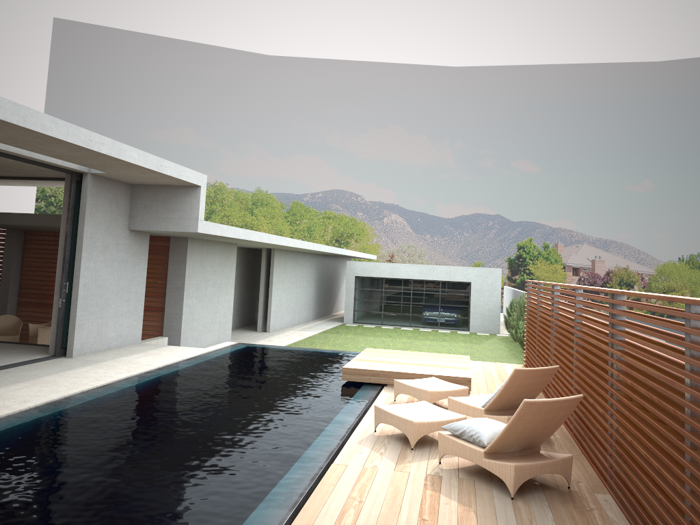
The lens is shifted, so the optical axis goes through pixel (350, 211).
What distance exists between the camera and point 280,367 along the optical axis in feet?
35.1

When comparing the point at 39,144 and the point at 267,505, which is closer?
the point at 267,505

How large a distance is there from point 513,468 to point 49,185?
11806 mm

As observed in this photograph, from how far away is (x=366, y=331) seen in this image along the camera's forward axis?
23.7 metres

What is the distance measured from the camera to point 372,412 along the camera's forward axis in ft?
25.1

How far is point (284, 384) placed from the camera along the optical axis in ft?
30.2

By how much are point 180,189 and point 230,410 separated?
5.76 meters

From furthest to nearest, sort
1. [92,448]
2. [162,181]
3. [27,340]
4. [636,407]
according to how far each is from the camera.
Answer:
[27,340] > [162,181] > [92,448] > [636,407]

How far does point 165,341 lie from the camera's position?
45.5 ft

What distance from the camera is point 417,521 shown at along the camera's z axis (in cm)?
441

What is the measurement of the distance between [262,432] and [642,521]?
376 cm

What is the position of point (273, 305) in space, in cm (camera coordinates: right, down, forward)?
(-275, 337, 2179)

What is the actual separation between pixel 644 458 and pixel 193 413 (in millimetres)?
4939

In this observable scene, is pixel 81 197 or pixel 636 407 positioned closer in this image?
pixel 636 407

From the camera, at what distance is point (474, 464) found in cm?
579

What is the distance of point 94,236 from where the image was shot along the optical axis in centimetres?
1105

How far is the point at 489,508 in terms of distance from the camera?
15.5ft

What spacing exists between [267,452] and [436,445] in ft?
5.87

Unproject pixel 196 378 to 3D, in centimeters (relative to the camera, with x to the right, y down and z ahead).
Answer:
(-237, 257, 933)

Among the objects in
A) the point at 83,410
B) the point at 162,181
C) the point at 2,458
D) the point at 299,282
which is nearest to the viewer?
the point at 2,458

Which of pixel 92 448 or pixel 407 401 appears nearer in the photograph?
pixel 92 448

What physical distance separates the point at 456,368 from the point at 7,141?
24.7 feet

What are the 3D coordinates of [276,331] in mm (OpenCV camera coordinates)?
(-2681, 4356, 22039)
